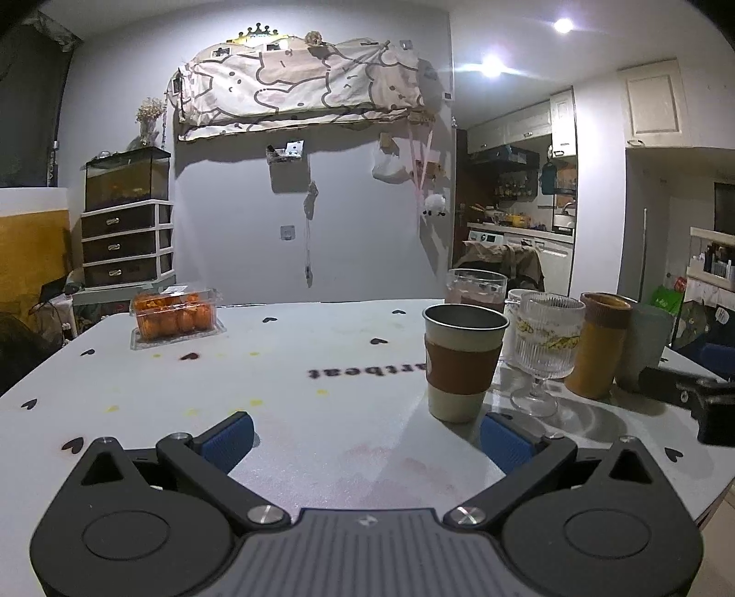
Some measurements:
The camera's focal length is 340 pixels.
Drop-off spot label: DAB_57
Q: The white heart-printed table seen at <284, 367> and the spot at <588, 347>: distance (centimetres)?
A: 39.0
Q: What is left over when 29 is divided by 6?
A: 5
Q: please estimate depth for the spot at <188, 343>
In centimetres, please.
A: 51.7
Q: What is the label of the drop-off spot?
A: DAB_57
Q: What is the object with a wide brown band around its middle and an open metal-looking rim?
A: A cup
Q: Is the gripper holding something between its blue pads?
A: No, there is nothing between the blue pads.
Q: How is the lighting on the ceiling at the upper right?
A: Bright ceiling lights there show up as glaring white spots.
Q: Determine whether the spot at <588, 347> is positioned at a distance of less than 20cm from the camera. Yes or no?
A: No.
